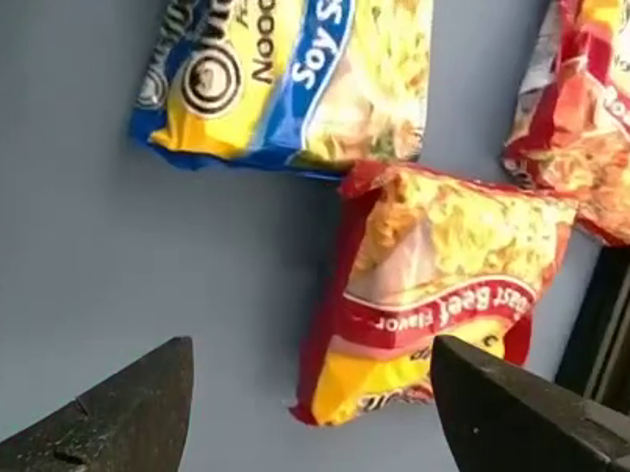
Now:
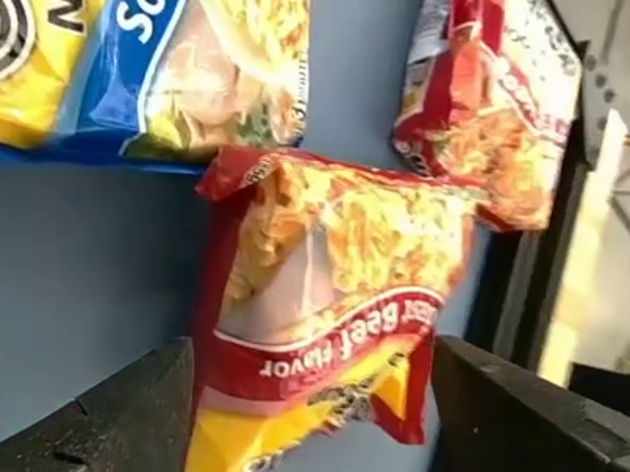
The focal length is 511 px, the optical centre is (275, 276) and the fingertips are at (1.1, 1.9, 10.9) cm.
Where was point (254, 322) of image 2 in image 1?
[374, 287]
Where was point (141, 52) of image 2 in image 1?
[306, 95]
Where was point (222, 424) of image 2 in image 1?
[344, 363]
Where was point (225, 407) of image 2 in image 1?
[347, 350]
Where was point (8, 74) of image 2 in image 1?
[226, 112]
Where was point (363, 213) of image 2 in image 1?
[462, 213]
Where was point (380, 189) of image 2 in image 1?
[479, 196]
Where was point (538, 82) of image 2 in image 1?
out of view
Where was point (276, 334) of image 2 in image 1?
[389, 297]
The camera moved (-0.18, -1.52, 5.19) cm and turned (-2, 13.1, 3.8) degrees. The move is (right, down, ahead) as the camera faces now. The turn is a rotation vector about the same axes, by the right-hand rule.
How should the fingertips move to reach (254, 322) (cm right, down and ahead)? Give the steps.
In image 1: (374, 287)
Lens distortion: small
Without the rotation = (374, 287) rotated by (2, -13.1, -3.8) degrees = (256, 266)
Disparity in y = 266 - 322 = -56 px
Pixels from centre = 266 - 276 = -10 px
Depth = (focal length * move down - pixels from centre * move ahead) / disparity = (511 * (-1.52) - (-10) * 5.19) / (-56) = (-776.72 - (-51.9)) / (-56) = -724.82 / (-56) = 12.9 cm
Right of the camera = (x - centre x) * depth / focal length = (254 - 275) * 12.9 / 511 = -0.5 cm
Down from the camera = (y - centre y) * depth / focal length = (322 - 276) * 12.9 / 511 = 1.2 cm
From the fingertips = (right, down, depth) - fingertips = (-0.5, 1.2, 12.9) - (1.1, 1.9, 10.9) = (-1.6, -0.7, 2.0) cm
Is that point where the fingertips would close? no
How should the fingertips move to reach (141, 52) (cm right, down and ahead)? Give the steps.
In image 1: (306, 95)
Lens distortion: small
Without the rotation = (306, 95) rotated by (2, -13.1, -3.8) degrees = (175, 74)
Disparity in x = 175 - 141 = 34 px
Pixels from centre = 175 - 275 = -100 px
Depth = (focal length * move right - pixels from centre * move ahead) / disparity = (511 * (-0.18) - (-100) * 5.19) / 34 = (-91.98 - (-519)) / 34 = 427.02 / 34 = 12.6 cm
Right of the camera = (x - centre x) * depth / focal length = (141 - 275) * 12.6 / 511 = -3.3 cm
Down from the camera = (y - centre y) * depth / focal length = (52 - 276) * 12.6 / 511 = -5.5 cm
From the fingertips = (right, down, depth) - fingertips = (-3.3, -5.5, 12.6) - (1.1, 1.9, 10.9) = (-4.4, -7.4, 1.7) cm
Is that point where the fingertips would close? no
